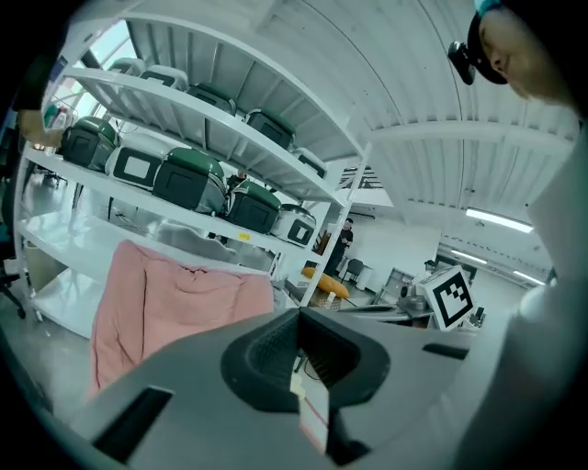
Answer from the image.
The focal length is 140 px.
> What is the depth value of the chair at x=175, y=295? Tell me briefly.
Maybe 380 mm.
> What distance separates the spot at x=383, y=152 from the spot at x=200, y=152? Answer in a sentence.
My estimate is 2544 mm.
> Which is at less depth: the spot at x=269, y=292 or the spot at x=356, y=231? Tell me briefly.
the spot at x=269, y=292
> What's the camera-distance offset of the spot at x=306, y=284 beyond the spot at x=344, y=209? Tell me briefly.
Approximately 345 mm.
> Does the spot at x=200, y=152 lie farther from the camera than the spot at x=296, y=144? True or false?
False
